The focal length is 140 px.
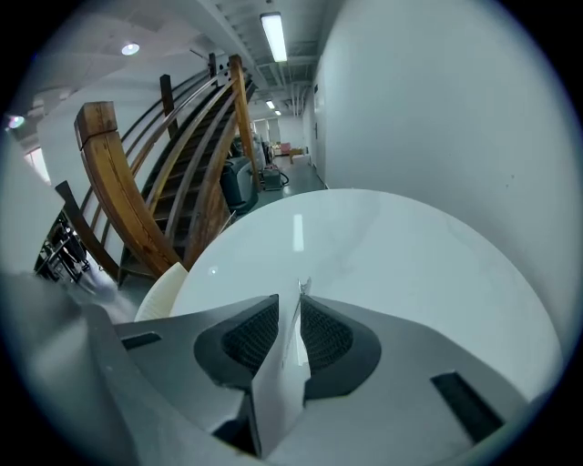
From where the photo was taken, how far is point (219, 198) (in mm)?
1400

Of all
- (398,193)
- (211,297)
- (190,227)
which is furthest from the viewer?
(190,227)

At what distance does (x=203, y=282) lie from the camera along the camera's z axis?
15.9 cm

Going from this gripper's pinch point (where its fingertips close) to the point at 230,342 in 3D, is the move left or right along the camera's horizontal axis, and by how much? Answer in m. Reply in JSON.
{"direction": "left", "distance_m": 0.022}

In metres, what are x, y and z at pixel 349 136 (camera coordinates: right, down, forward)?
(0.514, -0.838, 1.028)

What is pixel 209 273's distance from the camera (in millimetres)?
170

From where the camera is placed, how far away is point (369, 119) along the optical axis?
0.663 meters

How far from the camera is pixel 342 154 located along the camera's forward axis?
1.299m

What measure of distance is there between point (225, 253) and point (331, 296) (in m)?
0.161

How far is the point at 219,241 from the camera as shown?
0.223 meters

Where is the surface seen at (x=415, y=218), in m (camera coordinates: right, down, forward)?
(0.243, -0.023, 0.214)

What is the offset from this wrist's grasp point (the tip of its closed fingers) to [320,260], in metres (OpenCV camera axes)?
(0.044, -0.014, 0.066)

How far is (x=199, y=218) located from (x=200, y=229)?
3.83 inches

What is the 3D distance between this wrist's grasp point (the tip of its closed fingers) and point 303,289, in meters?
0.043

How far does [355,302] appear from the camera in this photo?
0.402 feet

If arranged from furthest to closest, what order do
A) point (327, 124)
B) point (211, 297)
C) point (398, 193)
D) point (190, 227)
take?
point (327, 124) > point (190, 227) > point (398, 193) > point (211, 297)

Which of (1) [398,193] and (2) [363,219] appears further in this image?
(1) [398,193]

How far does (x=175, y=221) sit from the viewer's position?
2.355 ft

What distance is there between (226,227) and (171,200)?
26.63 inches

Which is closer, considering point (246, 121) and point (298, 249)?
point (298, 249)

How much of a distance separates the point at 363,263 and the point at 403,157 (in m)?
0.636

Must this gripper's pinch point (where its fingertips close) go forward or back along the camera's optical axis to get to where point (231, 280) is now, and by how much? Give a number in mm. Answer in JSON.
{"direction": "forward", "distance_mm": 53}

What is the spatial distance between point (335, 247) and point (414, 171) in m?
0.565

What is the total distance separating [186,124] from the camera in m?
1.833

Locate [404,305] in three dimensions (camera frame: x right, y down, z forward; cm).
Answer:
(11.6, 7.7, 10.8)

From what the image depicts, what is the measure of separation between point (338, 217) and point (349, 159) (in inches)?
46.08

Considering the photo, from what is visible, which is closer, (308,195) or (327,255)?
(327,255)
